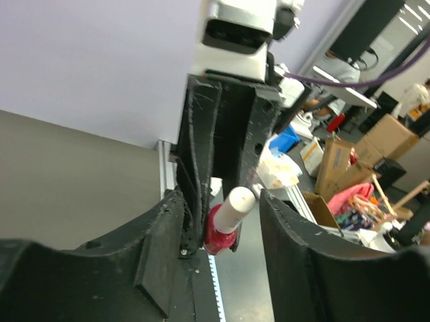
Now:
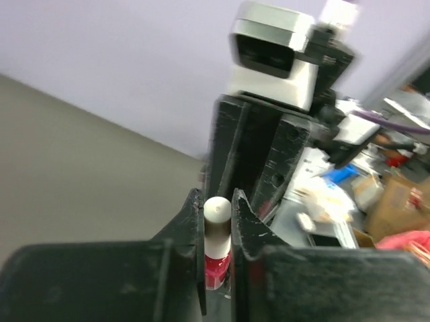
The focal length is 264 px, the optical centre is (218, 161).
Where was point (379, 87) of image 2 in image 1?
[309, 56]
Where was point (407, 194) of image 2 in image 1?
[348, 154]
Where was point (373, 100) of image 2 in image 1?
[305, 69]
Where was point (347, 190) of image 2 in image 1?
[297, 159]
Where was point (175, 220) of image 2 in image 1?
on the gripper
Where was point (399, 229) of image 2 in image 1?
[344, 186]
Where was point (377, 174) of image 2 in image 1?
[321, 140]
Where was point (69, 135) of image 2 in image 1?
[0, 140]
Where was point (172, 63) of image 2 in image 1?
[104, 51]
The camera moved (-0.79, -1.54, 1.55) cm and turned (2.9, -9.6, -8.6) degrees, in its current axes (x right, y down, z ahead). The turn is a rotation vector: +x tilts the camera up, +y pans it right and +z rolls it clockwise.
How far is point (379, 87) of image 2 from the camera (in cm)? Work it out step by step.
In image 1: (309, 56)
Lens distortion: small
Without the rotation = (309, 56) rotated by (-2.9, 9.6, 8.6) degrees = (375, 82)
Disparity in y = 82 - 87 = -5 px, too small to triangulate
Estimated depth ≈ 68.6 cm
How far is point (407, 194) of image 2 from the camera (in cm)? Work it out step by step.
In image 1: (348, 154)
Lens distortion: small
Without the rotation = (348, 154) rotated by (-2.9, 9.6, 8.6) degrees = (407, 193)
Disparity in y = 193 - 194 = -1 px, too small to triangulate
Estimated depth ≈ 252.8 cm
